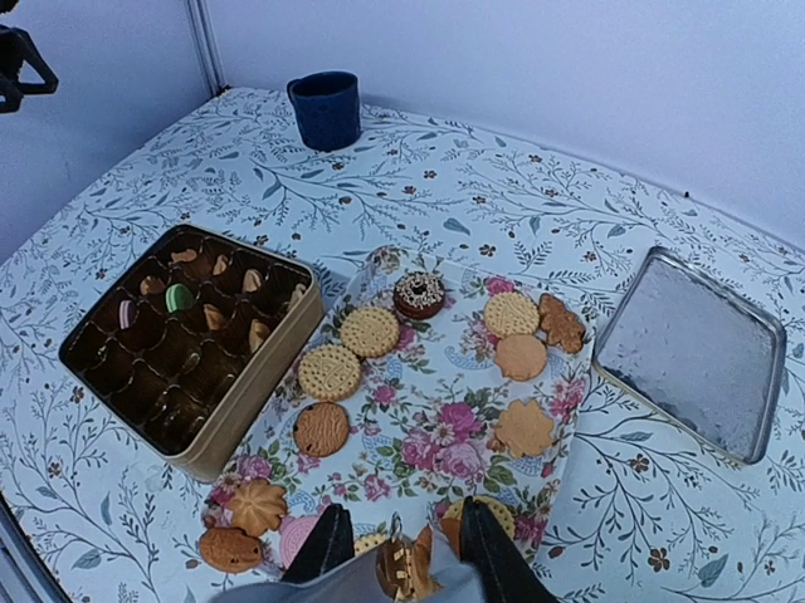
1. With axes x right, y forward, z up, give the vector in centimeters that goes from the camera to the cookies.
[-5.4, 31.5, -5.5]
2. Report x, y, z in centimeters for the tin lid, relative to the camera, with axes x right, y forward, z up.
[26.2, 32.7, -4.9]
